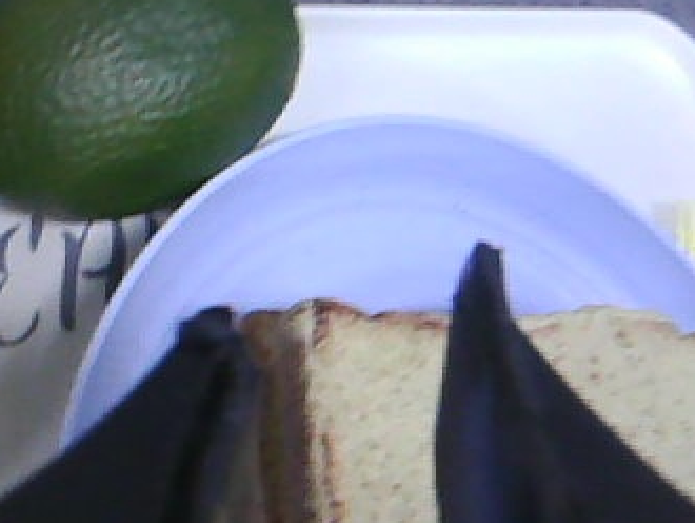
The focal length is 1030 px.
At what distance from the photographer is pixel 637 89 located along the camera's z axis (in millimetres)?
405

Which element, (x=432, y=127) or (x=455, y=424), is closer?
(x=455, y=424)

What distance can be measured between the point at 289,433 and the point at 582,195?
144 millimetres

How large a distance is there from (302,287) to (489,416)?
0.192 m

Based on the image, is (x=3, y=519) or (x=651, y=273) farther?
(x=651, y=273)

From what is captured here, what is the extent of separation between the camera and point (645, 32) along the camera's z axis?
0.408 meters

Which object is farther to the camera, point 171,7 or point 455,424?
point 171,7

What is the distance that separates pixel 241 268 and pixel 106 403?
0.220ft

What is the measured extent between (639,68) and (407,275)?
15.9cm

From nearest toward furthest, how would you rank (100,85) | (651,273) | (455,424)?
(455,424) → (100,85) → (651,273)

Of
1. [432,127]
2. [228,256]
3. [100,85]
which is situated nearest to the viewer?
[100,85]

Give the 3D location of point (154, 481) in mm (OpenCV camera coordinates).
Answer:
(-15, 17, 83)

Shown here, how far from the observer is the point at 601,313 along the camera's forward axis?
249 millimetres

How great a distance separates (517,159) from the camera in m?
0.314

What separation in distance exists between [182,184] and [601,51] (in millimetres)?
216

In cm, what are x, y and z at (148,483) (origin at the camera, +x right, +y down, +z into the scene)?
(-1.5, 1.7, 8.2)

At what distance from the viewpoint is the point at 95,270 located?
0.265 m

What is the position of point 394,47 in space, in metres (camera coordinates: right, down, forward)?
(0.016, -0.074, 0.350)

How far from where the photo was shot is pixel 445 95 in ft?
1.159

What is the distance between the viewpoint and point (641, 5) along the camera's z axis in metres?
0.442

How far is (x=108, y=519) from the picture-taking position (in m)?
0.077

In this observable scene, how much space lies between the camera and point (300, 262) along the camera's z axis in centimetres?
29.5

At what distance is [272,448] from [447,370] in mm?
99
